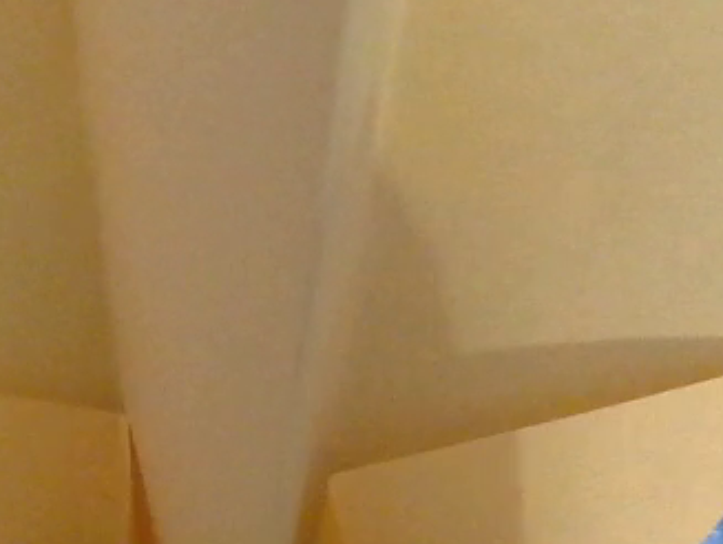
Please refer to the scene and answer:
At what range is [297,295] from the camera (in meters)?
0.086

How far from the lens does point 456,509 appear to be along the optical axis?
9.1 centimetres

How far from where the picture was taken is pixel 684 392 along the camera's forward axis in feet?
0.311

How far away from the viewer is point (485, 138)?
0.091 meters

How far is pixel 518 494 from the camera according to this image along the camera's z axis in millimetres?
92

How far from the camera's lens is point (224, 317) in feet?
0.281

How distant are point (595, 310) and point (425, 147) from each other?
0.97 inches

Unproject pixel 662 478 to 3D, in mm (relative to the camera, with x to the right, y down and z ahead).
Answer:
(32, 22, 96)

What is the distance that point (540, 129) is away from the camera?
3.63 inches

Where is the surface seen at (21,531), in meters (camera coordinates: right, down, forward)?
(-0.035, 0.027, 0.086)

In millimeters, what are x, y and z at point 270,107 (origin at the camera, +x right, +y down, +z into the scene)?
(-9, -16, 85)

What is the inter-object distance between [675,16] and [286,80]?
42 mm

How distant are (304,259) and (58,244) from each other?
0.99 inches

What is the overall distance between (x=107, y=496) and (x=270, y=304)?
0.027 meters

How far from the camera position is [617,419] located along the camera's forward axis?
9.3 cm

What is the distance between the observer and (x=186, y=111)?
0.085 meters
